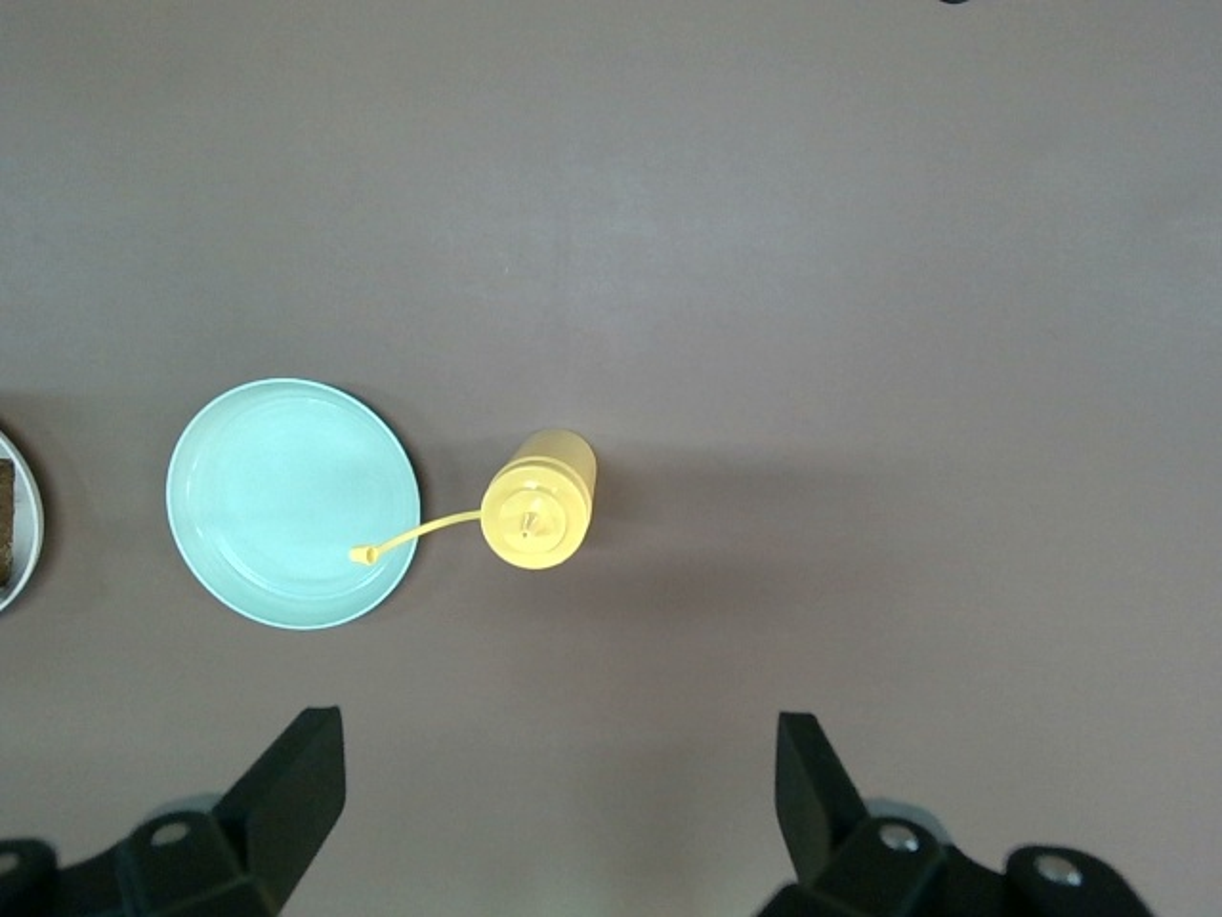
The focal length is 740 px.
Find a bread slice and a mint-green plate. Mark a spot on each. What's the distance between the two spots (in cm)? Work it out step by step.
Bread slice: at (6, 463), depth: about 58.2 cm
Mint-green plate: at (291, 476), depth: about 58.1 cm
Offset in the image plane: about 22.8 cm
Depth offset = 58.2 - 58.1 = 0.1 cm
Distance = sqrt(offset in the image plane^2 + depth offset^2) = sqrt(22.8^2 + 0.1^2) = 22.8 cm
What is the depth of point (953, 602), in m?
0.592
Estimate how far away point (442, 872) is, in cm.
64.7
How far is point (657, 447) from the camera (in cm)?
57.7
